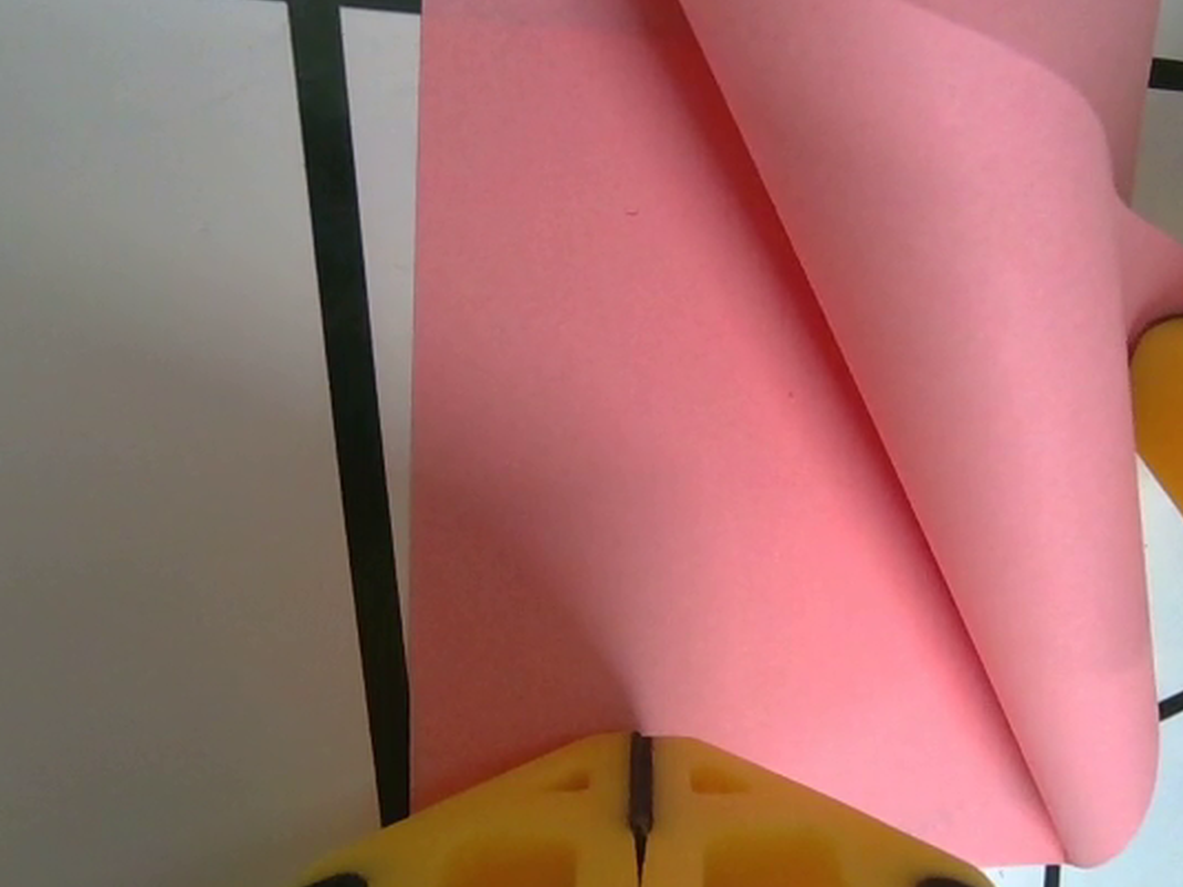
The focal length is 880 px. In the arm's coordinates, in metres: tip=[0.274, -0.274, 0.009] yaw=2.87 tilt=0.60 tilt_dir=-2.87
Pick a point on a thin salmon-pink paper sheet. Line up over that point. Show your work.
Thin salmon-pink paper sheet: at (788, 268)
Where the gripper would land: (632, 771)
Offset right in the picture ≈ 0.018 m
Offset up in the picture ≈ 0.054 m
Picture right, in the arm's axes = (cos(yaw), sin(yaw)) = (cos(2.87), sin(2.87)) = (-0.963, 0.268)
Picture up, in the arm's axes = (-sin(yaw), cos(yaw)) = (-0.268, -0.963)
Move = offset right * picture right + offset up * picture up = 0.018 * (-0.963, 0.268) + 0.054 * (-0.268, -0.963) = (-0.032, -0.047) m
Target = tip + move = (0.274, -0.274) + (-0.032, -0.047) = (0.242, -0.321) m
Length of the move = sqrt((-0.032)^2 + (-0.047)^2) = 0.057 m
Lined up to begin with (within 0.02 m)? 0.057 >= 0.02, so no
